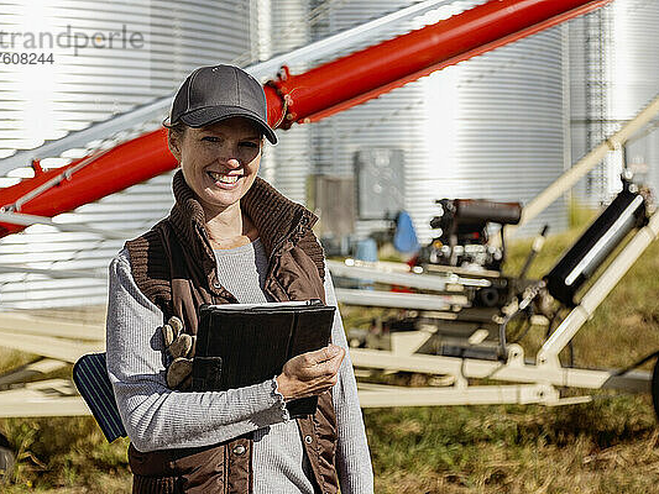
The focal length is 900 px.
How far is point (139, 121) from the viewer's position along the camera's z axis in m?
3.81

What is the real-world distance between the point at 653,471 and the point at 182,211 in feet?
11.0

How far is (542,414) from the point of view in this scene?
5.20m

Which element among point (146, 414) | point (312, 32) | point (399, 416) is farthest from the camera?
point (312, 32)

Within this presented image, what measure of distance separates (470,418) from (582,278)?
40.6 inches

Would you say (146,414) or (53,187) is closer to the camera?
(146,414)

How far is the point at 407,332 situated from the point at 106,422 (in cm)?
327

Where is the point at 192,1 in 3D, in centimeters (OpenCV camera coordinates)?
(-141, -252, 926)

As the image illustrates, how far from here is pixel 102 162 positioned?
159 inches

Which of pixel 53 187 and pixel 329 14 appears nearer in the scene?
pixel 53 187

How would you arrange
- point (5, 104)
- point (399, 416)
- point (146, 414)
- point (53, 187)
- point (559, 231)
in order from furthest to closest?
1. point (559, 231)
2. point (5, 104)
3. point (399, 416)
4. point (53, 187)
5. point (146, 414)

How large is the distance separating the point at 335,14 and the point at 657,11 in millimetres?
10255

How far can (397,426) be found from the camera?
5123mm

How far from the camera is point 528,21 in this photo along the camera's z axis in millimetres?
4549

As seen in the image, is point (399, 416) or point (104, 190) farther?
point (399, 416)

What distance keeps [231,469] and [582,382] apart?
3208 millimetres

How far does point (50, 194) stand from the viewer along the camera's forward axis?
3963 mm

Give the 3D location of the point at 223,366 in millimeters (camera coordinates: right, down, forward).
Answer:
(-188, 211, 1597)

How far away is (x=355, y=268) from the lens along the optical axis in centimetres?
457

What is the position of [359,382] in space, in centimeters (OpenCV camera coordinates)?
(18, 81, 542)

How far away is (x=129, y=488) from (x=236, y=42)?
6.66 metres

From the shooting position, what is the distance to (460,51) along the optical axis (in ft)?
14.6

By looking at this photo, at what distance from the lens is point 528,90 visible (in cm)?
1631
